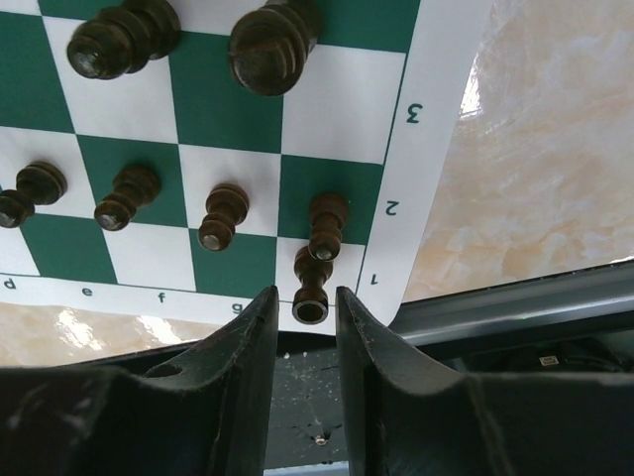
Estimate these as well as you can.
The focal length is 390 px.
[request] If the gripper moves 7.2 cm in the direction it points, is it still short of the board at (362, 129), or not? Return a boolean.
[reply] false
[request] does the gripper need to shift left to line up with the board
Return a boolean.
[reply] false
